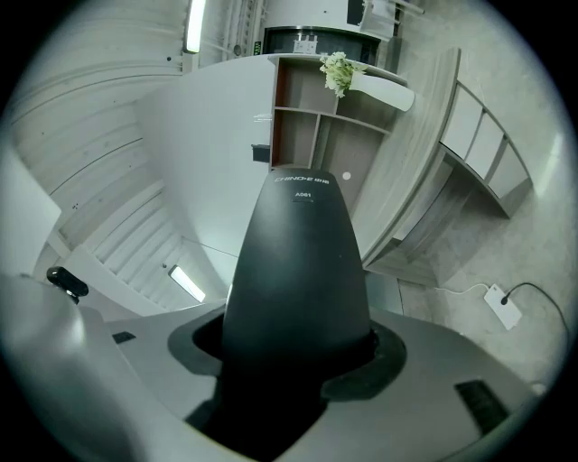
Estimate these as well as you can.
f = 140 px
Please give distance of the black casing at pixel (x=293, y=271) from point (x=411, y=188). (in metres)
About 0.451 m
which is deeper point (x=251, y=268) or point (x=330, y=190)
Point (x=330, y=190)
How far from the camera would you say point (x=182, y=273) is? (in metres)
About 1.687 m
If I'm looking through this camera, how far away is point (x=316, y=176)? (in metres)
About 0.115 m
Seen from the camera, which is farther off, point (x=411, y=188) or the black casing at pixel (x=293, y=271)?
Point (x=411, y=188)
Does point (x=262, y=232) lie farther from the camera than point (x=297, y=299)? Return a boolean.
True
Roughly how far is point (x=262, y=232) from point (x=330, y=190) in the actual scene? (in metres)
About 0.065 m
